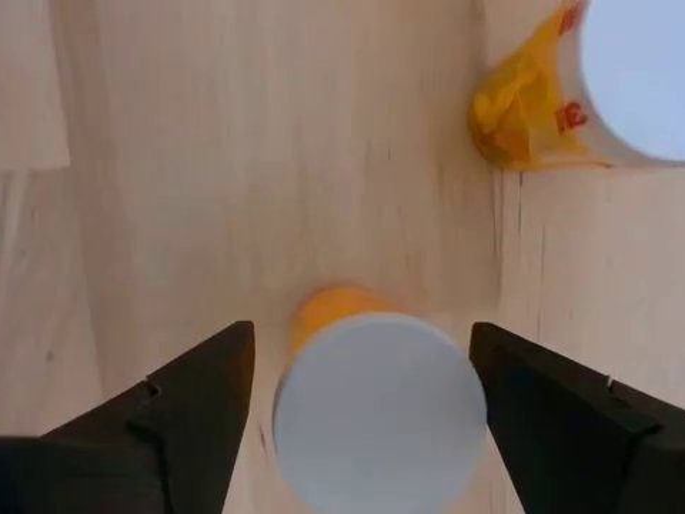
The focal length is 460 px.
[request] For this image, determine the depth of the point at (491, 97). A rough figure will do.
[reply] The distance between the lens and the point at (491, 97) is 6 inches.
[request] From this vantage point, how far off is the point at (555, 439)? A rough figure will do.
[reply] The camera's distance to the point at (555, 439) comes out to 3 inches.
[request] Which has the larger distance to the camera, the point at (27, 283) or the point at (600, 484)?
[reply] As for the point at (27, 283) and the point at (600, 484), the farther away is the point at (27, 283).
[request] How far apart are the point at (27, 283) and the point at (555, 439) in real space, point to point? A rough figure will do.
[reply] The distance separating the point at (27, 283) and the point at (555, 439) is roughly 6 inches.
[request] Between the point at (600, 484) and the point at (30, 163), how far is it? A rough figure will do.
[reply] Measured in 3D, the distance from the point at (30, 163) to the point at (600, 484) is 7 inches.
